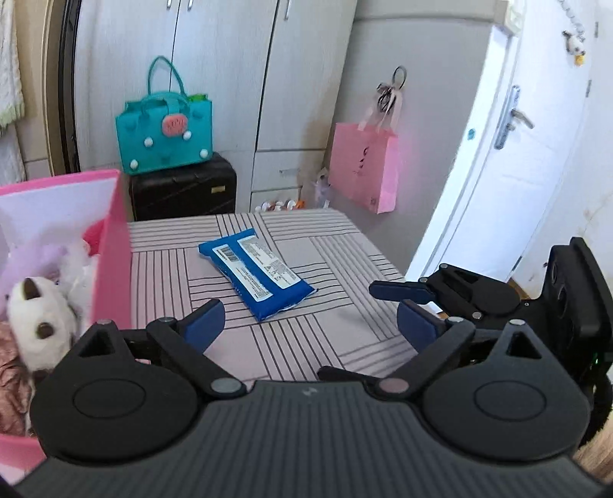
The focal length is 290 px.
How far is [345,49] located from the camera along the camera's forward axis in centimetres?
101.1

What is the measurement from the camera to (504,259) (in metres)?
1.201

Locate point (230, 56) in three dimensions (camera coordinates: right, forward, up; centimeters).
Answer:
(-27.3, 82.7, 62.9)

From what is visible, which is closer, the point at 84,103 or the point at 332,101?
the point at 84,103

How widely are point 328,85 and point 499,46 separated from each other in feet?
2.367

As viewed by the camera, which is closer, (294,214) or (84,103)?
(294,214)

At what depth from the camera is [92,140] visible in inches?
28.79

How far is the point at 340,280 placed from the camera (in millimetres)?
362

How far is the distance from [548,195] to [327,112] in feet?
3.855

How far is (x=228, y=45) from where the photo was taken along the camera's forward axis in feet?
2.616

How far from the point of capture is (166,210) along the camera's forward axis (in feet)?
2.658

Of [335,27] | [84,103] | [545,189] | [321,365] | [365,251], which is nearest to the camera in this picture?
[321,365]

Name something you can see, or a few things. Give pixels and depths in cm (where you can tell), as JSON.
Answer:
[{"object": "purple plush", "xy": [31, 261]}, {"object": "floral cloth", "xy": [12, 375]}, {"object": "blue wet-wipe pack", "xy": [257, 276], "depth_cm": 31.4}, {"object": "pink paper bag", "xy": [364, 169], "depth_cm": 95.3}, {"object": "teal bag", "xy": [165, 134], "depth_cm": 70.5}, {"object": "pink box", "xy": [111, 268], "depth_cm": 19.3}]

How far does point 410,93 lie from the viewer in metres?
0.806

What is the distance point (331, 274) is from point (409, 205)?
0.613 m

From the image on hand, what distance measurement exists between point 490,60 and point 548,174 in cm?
77.0

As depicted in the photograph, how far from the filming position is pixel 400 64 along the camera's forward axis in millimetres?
821

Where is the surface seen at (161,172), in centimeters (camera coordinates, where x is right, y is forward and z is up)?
(-45.2, 78.3, 19.7)
